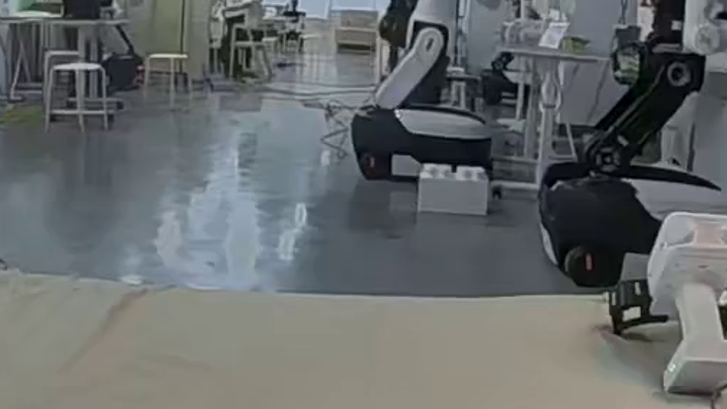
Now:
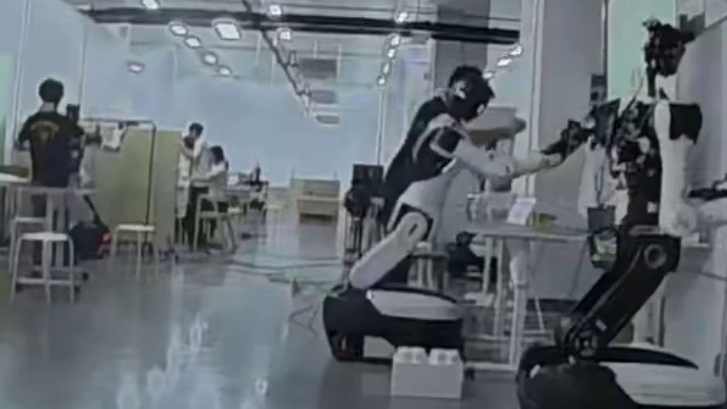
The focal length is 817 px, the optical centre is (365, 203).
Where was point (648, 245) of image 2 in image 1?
[671, 62]
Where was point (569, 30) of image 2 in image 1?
out of view
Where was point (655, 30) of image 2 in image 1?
out of view
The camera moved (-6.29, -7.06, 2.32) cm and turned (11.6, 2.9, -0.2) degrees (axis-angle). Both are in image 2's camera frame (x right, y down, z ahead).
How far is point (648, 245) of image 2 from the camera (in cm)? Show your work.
Same point in image 1: (671, 62)
Lens distortion: too large to triangulate
Depth by eye ≈ 264.1 cm
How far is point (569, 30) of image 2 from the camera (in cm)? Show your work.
Same point in image 1: out of view, so can't triangulate
Depth by eye ≈ 587.9 cm
